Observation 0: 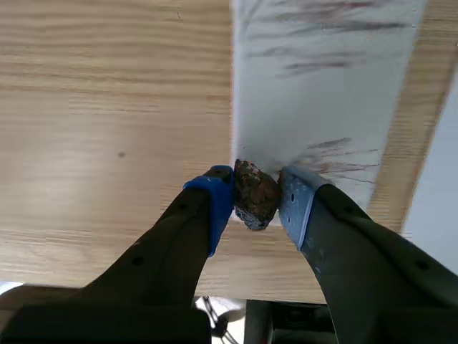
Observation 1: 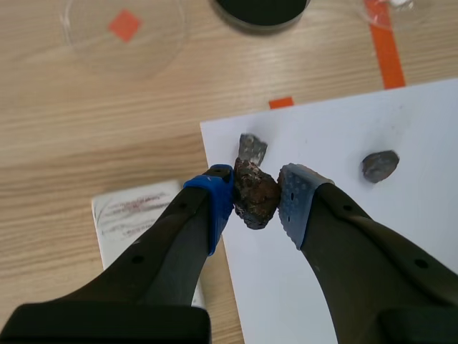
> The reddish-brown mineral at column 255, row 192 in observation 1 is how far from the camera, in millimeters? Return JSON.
{"result_mm": 129}
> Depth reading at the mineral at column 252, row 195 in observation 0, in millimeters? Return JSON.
{"result_mm": 128}
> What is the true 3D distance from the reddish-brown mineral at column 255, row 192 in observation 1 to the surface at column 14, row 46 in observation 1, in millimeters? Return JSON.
{"result_mm": 212}
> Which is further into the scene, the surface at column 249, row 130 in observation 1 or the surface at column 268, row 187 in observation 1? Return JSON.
{"result": "surface at column 249, row 130 in observation 1"}
